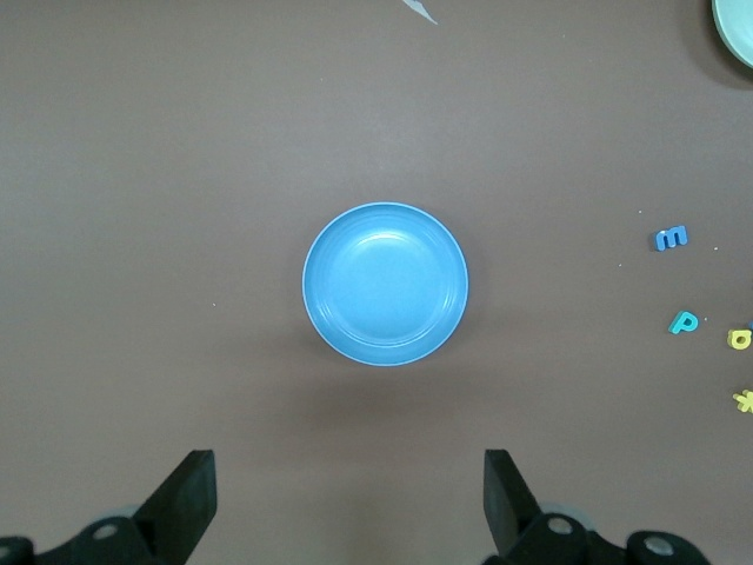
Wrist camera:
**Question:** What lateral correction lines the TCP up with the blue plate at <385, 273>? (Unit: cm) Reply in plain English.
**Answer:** The TCP must translate sideways to align with the blue plate at <385, 273>, by 1.6 cm right.

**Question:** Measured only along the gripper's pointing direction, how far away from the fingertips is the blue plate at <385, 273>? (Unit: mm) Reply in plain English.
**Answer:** Moving straight along its axis, the tool tip reaches the level of the blue plate at <385, 273> after 397 mm.

